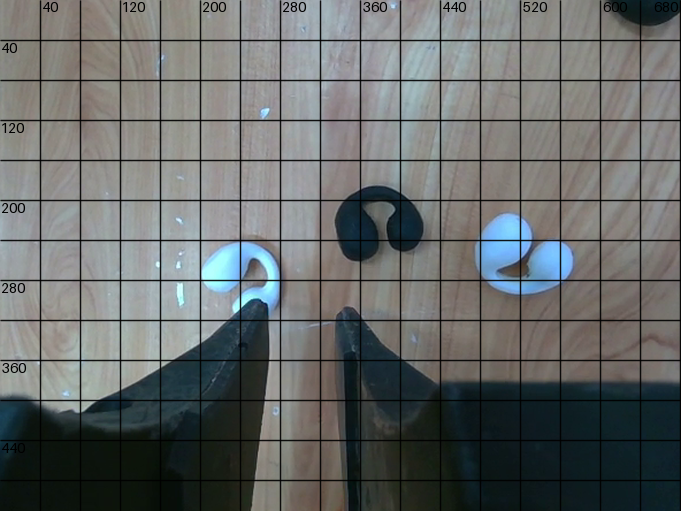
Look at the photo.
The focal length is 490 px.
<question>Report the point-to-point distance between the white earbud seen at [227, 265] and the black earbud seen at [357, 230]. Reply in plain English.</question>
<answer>From the white earbud seen at [227, 265] to the black earbud seen at [357, 230] it is 1.7 in.</answer>
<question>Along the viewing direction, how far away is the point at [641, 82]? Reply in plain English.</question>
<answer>The estimated depth of the point at [641, 82] from the camera is 5.7 in.</answer>
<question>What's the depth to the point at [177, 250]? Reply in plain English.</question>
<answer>The z-distance from the camera to the point at [177, 250] is 6.8 in.</answer>
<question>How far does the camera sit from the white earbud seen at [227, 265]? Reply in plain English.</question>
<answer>The z-distance from the camera to the white earbud seen at [227, 265] is 6.3 in.</answer>
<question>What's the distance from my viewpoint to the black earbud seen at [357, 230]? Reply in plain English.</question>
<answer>The range from the camera to the black earbud seen at [357, 230] is 5.9 in.</answer>
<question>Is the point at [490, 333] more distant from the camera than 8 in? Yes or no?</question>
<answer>No</answer>
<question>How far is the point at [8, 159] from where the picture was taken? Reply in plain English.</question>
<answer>Along the camera's viewing axis, the point at [8, 159] is 6.9 in out.</answer>
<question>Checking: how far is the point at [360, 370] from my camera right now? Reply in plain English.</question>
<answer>The camera is separated from the point at [360, 370] by 3.7 in.</answer>
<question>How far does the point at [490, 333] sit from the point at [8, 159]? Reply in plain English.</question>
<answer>Measured in 3D, the distance from the point at [8, 159] to the point at [490, 333] is 7.2 in.</answer>
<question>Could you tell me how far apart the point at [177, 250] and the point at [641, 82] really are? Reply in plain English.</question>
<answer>The straight-line distance between the point at [177, 250] and the point at [641, 82] is 6.1 in.</answer>
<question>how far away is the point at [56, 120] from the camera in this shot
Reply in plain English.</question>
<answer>The z-distance from the camera to the point at [56, 120] is 6.7 in.</answer>
